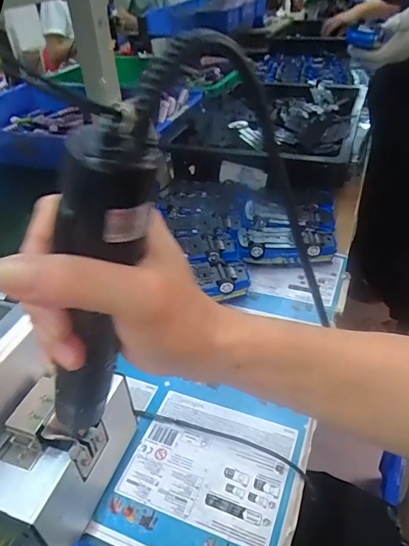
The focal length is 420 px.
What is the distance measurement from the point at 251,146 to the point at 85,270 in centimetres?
60.5

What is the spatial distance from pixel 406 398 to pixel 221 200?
1.546 feet

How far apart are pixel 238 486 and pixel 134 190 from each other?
288mm

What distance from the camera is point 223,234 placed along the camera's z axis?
601 mm

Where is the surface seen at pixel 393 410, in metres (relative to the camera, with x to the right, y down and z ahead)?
(0.118, 0.086, 0.264)

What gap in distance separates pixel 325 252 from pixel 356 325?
3.355 feet

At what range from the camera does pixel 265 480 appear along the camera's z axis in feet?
1.172

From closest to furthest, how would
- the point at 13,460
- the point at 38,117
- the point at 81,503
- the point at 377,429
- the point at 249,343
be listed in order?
1. the point at 249,343
2. the point at 377,429
3. the point at 13,460
4. the point at 81,503
5. the point at 38,117

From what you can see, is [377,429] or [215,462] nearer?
[377,429]

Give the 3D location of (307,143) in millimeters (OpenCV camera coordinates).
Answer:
(185, -232, 758)

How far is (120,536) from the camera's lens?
330 millimetres

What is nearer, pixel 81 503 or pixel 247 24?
pixel 81 503

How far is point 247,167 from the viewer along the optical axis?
2.340ft

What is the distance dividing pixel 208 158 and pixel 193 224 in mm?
168

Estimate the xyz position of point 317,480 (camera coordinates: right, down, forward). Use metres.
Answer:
(0.148, 0.270, 0.552)

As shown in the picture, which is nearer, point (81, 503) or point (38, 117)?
point (81, 503)

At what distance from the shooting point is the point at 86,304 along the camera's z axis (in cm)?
17.2

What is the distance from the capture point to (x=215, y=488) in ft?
1.161

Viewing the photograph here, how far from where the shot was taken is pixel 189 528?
331 mm

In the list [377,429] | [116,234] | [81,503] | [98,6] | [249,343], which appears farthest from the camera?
[98,6]

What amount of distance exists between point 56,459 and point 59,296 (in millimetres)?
184

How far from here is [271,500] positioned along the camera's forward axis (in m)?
0.345

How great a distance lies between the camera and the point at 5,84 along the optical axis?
1.428 metres
